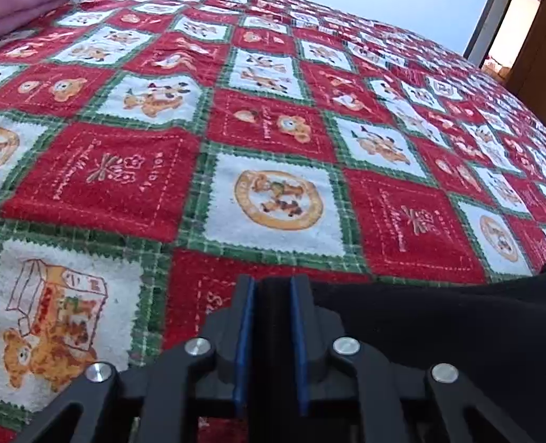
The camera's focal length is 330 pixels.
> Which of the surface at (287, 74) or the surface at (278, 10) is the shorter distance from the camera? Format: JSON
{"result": "surface at (287, 74)"}
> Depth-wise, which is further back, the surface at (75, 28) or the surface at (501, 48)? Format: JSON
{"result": "surface at (501, 48)"}
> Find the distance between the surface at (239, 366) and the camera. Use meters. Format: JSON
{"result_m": 0.07}
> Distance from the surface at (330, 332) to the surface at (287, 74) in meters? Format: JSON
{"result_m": 0.32}
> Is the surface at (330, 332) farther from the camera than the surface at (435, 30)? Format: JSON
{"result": false}
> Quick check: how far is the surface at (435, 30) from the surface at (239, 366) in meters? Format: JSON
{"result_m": 2.68}
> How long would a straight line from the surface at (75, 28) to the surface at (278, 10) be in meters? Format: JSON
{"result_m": 0.51}
